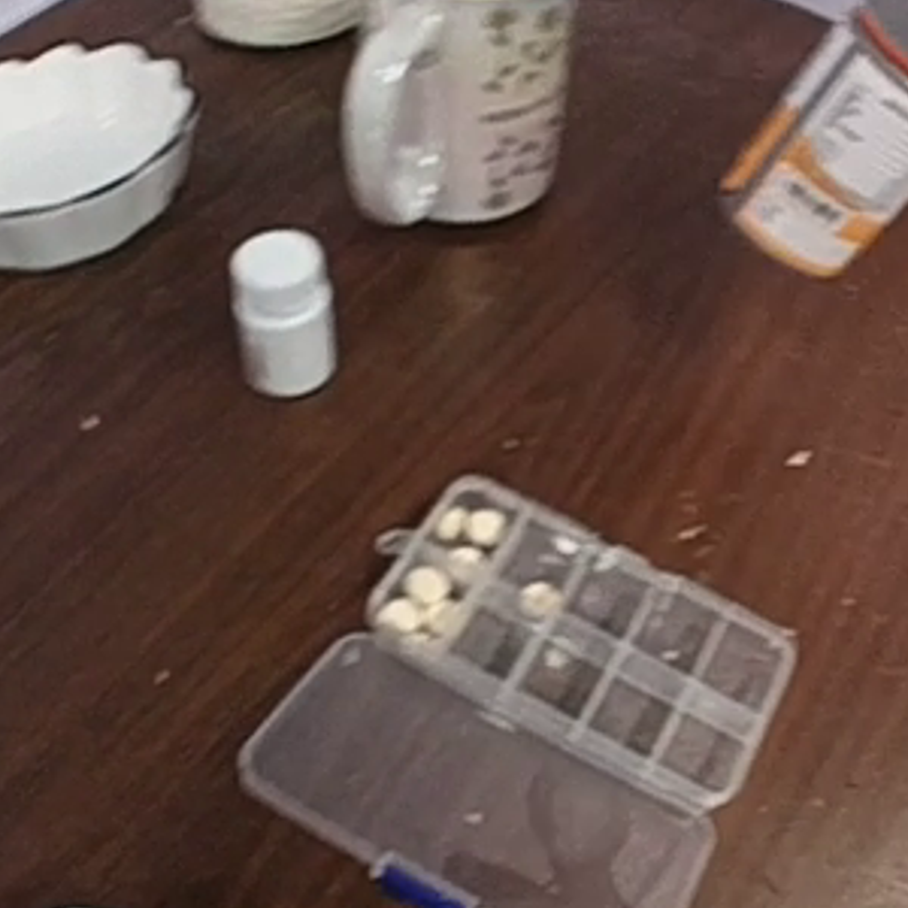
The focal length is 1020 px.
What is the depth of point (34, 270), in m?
0.424
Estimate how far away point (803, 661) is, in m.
0.327
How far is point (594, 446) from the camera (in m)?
0.373
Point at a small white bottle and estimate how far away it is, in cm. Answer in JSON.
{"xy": [286, 304], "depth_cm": 34.5}
